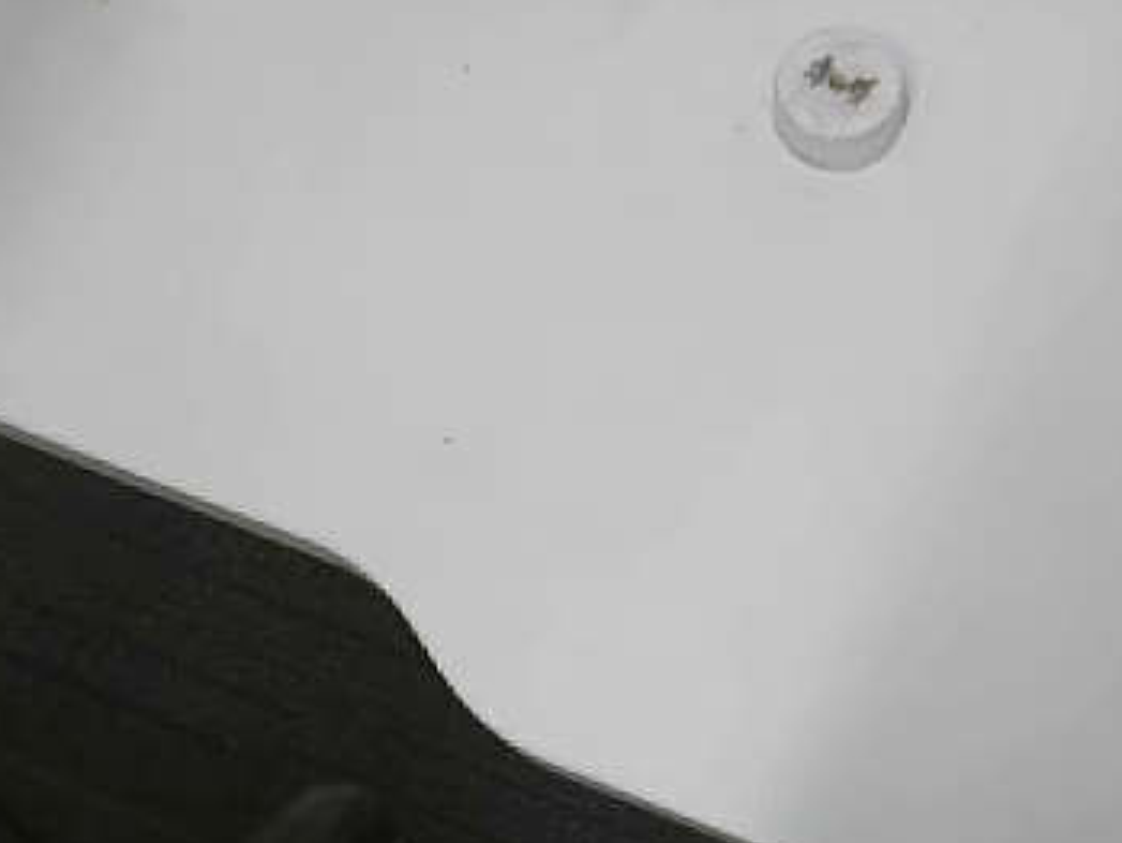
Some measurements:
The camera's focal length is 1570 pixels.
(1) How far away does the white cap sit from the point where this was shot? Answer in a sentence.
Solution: The distance between the camera and the white cap comes out to 363 millimeters.
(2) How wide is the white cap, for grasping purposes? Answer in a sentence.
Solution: A grasp on the white cap requires a jaw opening of about 30 millimeters.
